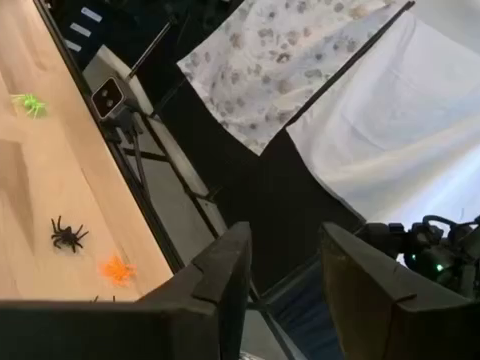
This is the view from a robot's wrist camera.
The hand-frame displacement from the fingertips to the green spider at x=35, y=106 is 24.7 cm left, 1.5 cm up and 24.8 cm forward.
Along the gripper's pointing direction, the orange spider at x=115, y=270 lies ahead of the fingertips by 13.8 cm.
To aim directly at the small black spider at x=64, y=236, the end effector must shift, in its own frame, down.
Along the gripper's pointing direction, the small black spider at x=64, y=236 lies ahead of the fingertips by 13.5 cm.
